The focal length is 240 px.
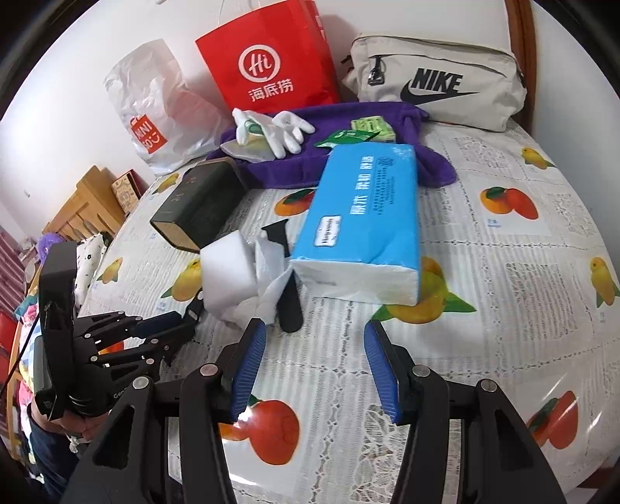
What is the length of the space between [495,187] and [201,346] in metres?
0.374

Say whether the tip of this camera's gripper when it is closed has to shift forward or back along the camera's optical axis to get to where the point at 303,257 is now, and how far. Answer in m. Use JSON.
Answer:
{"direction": "forward", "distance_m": 0.032}

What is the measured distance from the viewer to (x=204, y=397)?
0.061 meters

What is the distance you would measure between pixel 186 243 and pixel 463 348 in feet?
1.012

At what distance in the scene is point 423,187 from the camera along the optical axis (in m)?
0.247

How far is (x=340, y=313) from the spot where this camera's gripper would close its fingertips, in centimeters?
6.2

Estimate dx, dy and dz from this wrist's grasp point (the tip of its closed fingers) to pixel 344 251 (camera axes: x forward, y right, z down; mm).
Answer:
(24, 18, -45)

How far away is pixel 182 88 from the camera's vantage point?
356mm

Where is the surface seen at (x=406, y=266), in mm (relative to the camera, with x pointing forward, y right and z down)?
(139, 56, 1)

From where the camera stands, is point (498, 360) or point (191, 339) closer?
point (498, 360)

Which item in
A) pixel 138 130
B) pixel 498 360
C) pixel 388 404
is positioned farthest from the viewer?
pixel 138 130

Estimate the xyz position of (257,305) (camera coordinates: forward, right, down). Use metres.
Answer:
(0.183, -0.046, 0.033)

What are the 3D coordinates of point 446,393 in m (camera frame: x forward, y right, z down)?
(0.061, 0.044, 0.043)

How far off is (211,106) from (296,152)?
0.931ft

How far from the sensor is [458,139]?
0.290m

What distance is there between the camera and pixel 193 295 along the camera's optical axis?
0.241 metres

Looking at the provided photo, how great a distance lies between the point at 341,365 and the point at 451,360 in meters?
0.083

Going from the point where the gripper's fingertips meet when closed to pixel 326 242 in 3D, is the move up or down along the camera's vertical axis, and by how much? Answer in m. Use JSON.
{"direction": "up", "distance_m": 0.051}

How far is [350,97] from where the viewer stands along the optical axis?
43.5cm

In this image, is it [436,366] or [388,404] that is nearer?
[388,404]

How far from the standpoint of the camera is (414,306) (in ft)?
0.574

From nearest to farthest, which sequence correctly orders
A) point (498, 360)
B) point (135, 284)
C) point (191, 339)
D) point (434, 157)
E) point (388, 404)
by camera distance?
1. point (388, 404)
2. point (498, 360)
3. point (191, 339)
4. point (434, 157)
5. point (135, 284)

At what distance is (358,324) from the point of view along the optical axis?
179 mm

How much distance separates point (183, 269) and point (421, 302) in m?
0.270

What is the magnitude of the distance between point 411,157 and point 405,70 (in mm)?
256

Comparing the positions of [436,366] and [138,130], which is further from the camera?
[138,130]

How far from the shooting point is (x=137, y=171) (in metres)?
0.679
